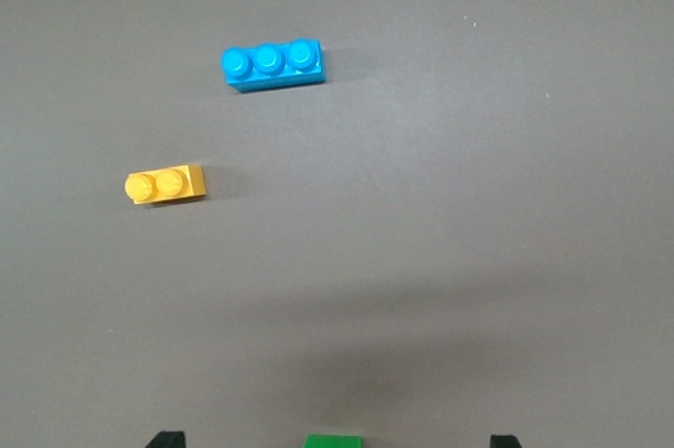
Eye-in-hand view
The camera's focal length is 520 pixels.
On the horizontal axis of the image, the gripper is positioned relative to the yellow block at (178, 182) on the right.
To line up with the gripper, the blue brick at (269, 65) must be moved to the right in this image.
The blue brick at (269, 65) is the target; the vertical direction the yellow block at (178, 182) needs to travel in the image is up.
